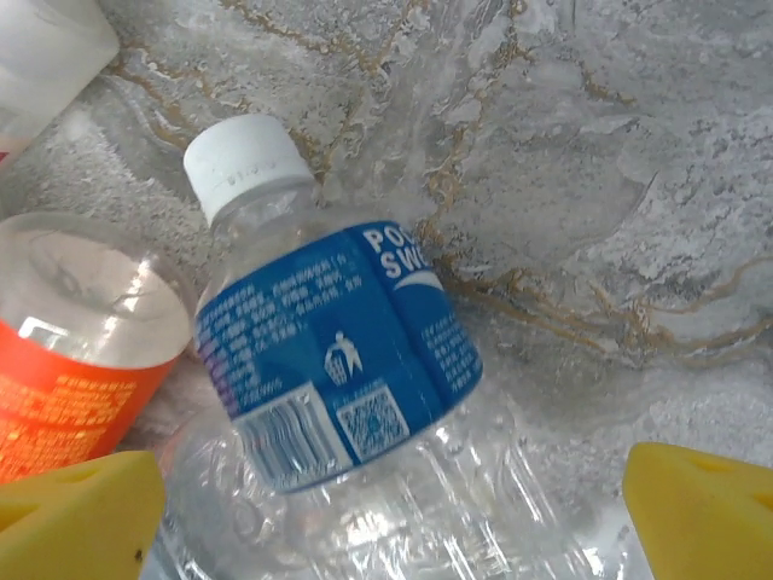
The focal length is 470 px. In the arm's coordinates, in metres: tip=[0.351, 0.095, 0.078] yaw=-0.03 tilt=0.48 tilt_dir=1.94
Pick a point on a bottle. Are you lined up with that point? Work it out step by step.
Bottle: pixel (360, 458)
Where the gripper would land: (395, 465)
Offset right in the picture ~ -0.007 m
Offset up in the picture ~ 0.001 m
Picture right, in the arm's axes = (cos(yaw), sin(yaw)) = (cos(-0.03), sin(-0.03)) = (1.000, -0.030)
Picture up, in the arm's axes = (-sin(yaw), cos(yaw)) = (0.030, 1.000)
Move = offset right * picture right + offset up * picture up = -0.007 * (1.000, -0.030) + 0.001 * (0.030, 1.000) = (-0.007, 0.001) m
New position = tip + move = (0.351, 0.095) + (-0.007, 0.001) = (0.344, 0.096) m
Distance to move = sqrt((-0.007)**2 + 0.001**2) = 0.007 m
Lined up (within 0.02 m)? 0.007 < 0.02, so yes
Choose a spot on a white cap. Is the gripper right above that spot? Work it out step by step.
White cap: pixel (245, 151)
Where the gripper would land: (395, 465)
Offset right in the picture ~ -0.039 m
Offset up in the picture ~ 0.071 m
Picture right, in the arm's axes = (cos(yaw), sin(yaw)) = (cos(-0.03), sin(-0.03)) = (1.000, -0.030)
Picture up, in the arm's axes = (-sin(yaw), cos(yaw)) = (0.030, 1.000)
Move = offset right * picture right + offset up * picture up = -0.039 * (1.000, -0.030) + 0.071 * (0.030, 1.000) = (-0.037, 0.072) m
New position = tip + move = (0.351, 0.095) + (-0.037, 0.072) = (0.314, 0.167) m
Distance to move = sqrt((-0.037)**2 + 0.072**2) = 0.081 m
Lined up (within 0.02 m)? 0.081 >= 0.02, so no
